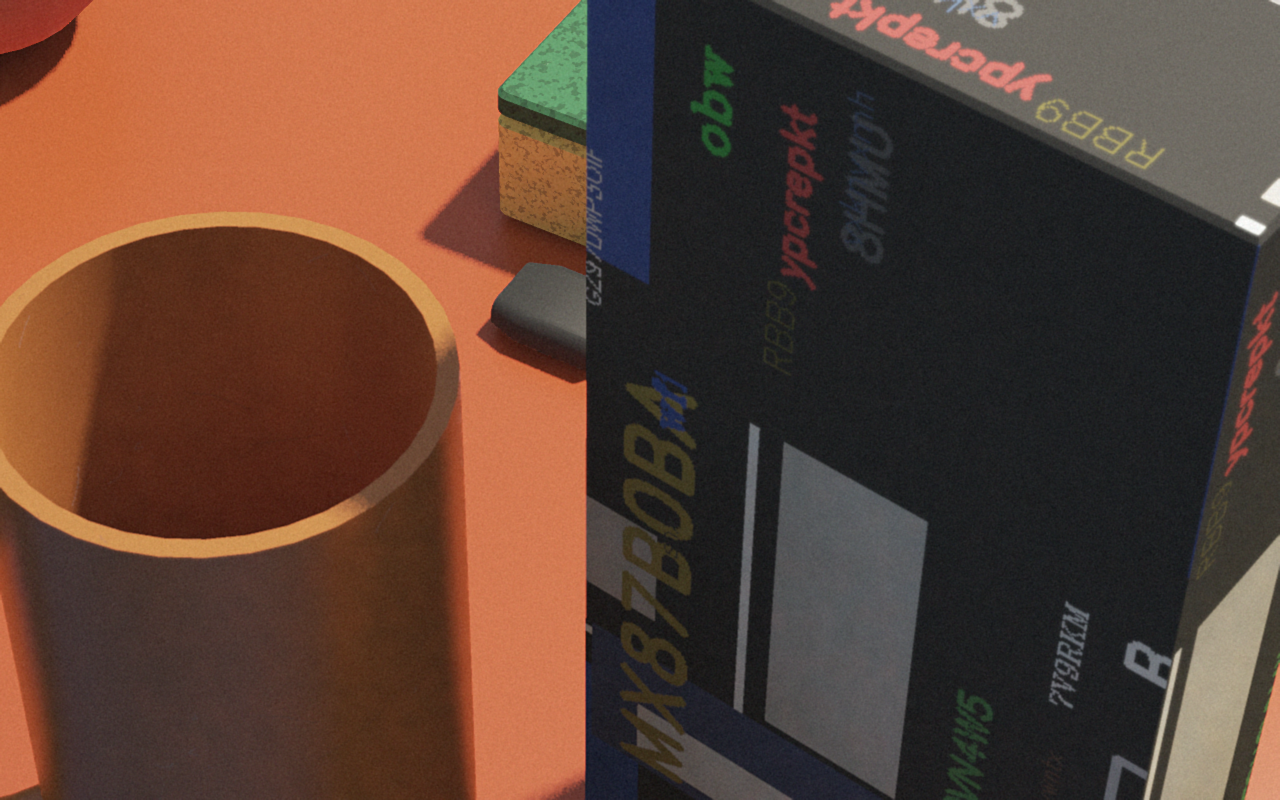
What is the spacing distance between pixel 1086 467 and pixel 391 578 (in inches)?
3.75

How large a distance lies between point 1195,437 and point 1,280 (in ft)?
0.991

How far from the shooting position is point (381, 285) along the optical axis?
41.9 centimetres

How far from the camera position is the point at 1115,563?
0.366m

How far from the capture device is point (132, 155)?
0.608 metres

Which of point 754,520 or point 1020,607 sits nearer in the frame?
point 1020,607

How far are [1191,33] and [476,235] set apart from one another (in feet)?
0.867

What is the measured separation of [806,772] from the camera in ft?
1.428

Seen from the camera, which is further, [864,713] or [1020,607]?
[864,713]

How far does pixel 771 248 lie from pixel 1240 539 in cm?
6.7

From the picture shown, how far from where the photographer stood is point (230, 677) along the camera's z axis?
15.59 inches

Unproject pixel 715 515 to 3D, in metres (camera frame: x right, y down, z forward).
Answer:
(0.010, 0.016, 0.414)

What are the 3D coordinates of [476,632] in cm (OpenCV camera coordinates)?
(-2.8, 4.0, 52.0)

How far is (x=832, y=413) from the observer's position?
38.4 cm

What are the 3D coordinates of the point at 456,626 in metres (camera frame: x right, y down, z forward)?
(-0.026, 0.032, 0.425)

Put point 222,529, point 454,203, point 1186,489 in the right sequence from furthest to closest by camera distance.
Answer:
point 454,203
point 222,529
point 1186,489

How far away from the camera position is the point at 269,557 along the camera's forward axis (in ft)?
1.252

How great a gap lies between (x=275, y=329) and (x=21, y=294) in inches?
1.58

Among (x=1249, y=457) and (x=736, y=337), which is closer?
(x=1249, y=457)

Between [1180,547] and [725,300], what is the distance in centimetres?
6.7

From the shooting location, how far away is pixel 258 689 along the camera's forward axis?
0.398 m

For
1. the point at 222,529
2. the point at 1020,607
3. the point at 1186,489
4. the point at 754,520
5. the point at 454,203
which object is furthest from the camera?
the point at 454,203

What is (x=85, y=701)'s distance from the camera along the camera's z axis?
40.7 centimetres
